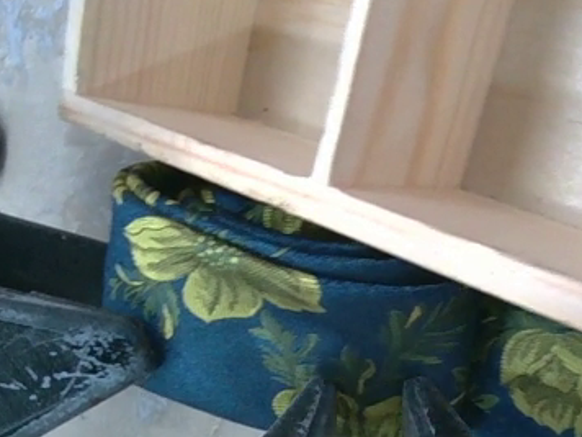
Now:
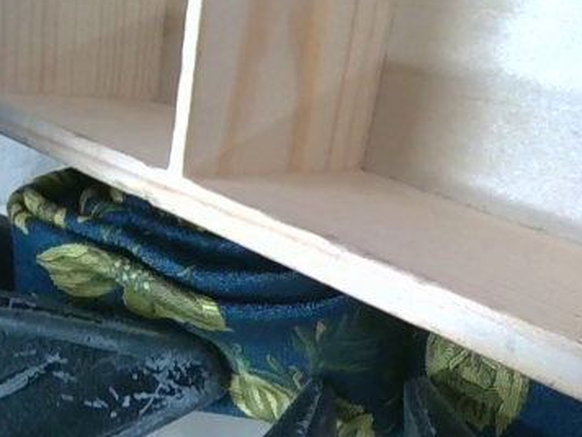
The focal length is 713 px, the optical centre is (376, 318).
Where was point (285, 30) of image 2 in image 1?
[423, 48]
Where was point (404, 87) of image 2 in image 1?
[510, 110]
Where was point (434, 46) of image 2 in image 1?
[544, 72]
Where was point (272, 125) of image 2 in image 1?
[401, 139]
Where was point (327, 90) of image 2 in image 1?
[446, 109]
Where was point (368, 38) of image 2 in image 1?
[482, 61]
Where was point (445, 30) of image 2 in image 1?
[558, 57]
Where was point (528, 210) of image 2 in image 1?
out of view
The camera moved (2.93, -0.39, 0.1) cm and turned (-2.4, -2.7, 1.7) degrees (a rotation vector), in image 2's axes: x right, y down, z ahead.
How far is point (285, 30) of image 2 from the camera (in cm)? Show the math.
Same point in image 1: (423, 48)
Lens distortion: small
With the camera's turn undone = (423, 48) rotated by (2.4, 2.7, -1.7) degrees = (449, 10)
Parallax in x = 449 - 285 = 164 px
Pixels from centre = 449 - 376 = 73 px
Depth = (focal length × move right - pixels from centre × move ahead) / parallax = (713 × 2.93 - 73 × 0.1) / 164 = (2089.09 - 7.3) / 164 = 2081.79 / 164 = 12.7 cm
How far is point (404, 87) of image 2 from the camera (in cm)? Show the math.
Same point in image 1: (510, 110)
Lens distortion: small
With the camera's turn undone = (510, 110) rotated by (2.4, 2.7, -1.7) degrees = (540, 70)
Parallax in x = 540 - 404 = 136 px
Pixels from centre = 540 - 376 = 164 px
Depth = (focal length × move right - pixels from centre × move ahead) / parallax = (713 × 2.93 - 164 × 0.1) / 136 = (2089.09 - 16.4) / 136 = 2072.69 / 136 = 15.2 cm
